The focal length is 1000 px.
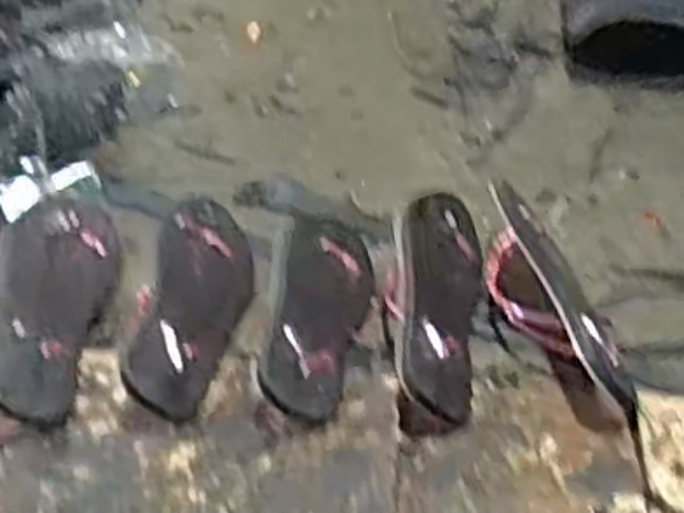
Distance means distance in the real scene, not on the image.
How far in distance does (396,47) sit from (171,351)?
54.1 cm

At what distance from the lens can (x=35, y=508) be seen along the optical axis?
712 millimetres

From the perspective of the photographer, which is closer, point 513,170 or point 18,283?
point 18,283

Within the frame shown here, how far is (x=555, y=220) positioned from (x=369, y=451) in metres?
0.33

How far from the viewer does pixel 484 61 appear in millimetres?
1127

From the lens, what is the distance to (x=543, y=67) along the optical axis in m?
1.12

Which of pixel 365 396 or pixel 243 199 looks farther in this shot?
pixel 243 199

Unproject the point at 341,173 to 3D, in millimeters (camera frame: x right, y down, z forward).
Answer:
(-1, -85, 1028)

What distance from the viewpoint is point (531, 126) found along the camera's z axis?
3.405 feet

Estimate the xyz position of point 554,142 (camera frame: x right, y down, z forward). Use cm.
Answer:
(21.7, -11.7, 101.8)

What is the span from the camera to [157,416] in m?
0.75

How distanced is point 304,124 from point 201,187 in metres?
0.14

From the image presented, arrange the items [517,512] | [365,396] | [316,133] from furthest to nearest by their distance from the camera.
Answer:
[316,133]
[365,396]
[517,512]

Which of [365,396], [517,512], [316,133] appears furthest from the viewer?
[316,133]

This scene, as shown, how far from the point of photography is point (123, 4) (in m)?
1.27

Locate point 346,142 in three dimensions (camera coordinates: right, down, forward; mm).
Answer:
(5, -120, 1059)

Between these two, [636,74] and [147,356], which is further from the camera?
[636,74]

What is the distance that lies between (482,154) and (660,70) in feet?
0.84

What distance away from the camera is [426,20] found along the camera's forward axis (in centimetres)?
119.6

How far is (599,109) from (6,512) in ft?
2.29

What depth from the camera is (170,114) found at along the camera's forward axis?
1.07 meters

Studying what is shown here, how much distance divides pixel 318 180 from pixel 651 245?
337 millimetres

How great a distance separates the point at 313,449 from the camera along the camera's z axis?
2.361 ft
